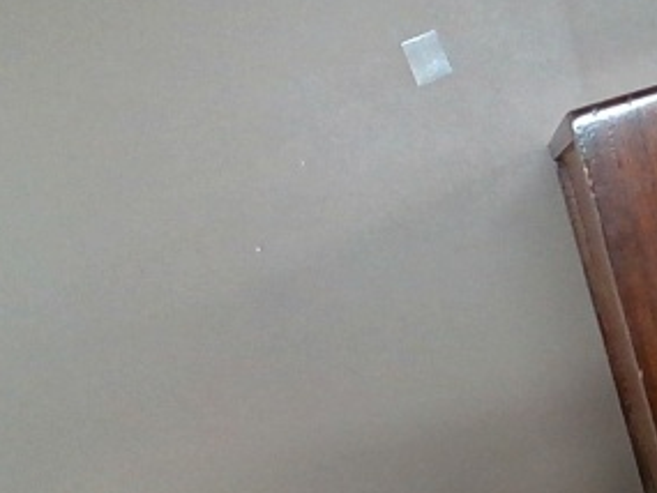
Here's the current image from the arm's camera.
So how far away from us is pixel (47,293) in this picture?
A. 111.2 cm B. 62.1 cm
B
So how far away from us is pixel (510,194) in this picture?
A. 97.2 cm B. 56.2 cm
B
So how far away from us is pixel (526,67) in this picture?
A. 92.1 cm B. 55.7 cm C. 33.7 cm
B
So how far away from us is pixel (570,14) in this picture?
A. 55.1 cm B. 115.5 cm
A
